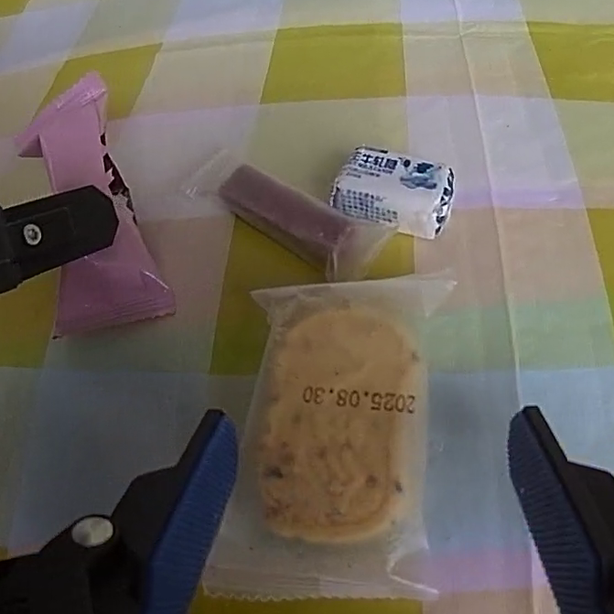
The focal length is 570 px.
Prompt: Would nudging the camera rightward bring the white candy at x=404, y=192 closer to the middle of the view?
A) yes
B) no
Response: A) yes

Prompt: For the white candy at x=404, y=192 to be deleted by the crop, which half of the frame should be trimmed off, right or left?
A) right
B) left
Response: A) right

